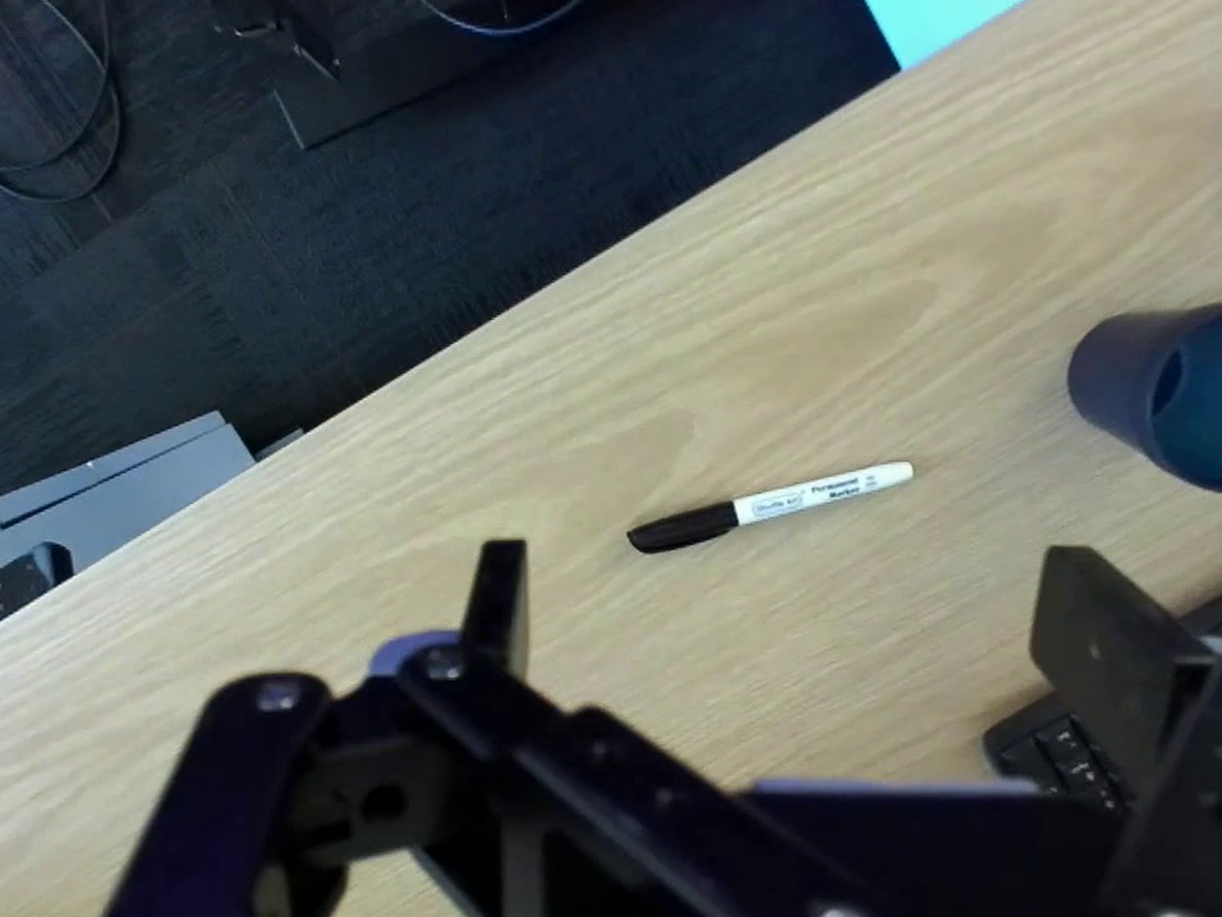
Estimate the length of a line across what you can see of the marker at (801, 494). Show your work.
True size ≈ 14.0 cm
Edges: (631, 544), (910, 464)
Size in pixels = √((910 - 631)² + (544 - 464)²) = 290 px
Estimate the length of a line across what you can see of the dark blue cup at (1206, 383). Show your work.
True size ≈ 7.3 cm
Edges: (1206, 306), (1206, 487)
Size in pixels = 487 - 306 = 181 px
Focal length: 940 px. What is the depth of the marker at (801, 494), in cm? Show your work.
Depth = focal length · true size / size in pixels = 940 · 14.0 / 290 = 45.4 cm
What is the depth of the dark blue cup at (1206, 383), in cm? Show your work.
Depth = focal length · true size / size in pixels = 940 · 7.3 / 181 = 37.9 cm
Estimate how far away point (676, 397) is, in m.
0.450
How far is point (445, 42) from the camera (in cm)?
107.7
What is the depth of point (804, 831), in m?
0.085
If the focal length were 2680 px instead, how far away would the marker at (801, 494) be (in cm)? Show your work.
Depth = focal length · true size / size in pixels = 2680 · 14.0 / 290 = 129.4 cm
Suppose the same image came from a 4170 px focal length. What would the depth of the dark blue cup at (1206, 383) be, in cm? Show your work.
Depth = focal length · true size / size in pixels = 4170 · 7.3 / 181 = 168.2 cm
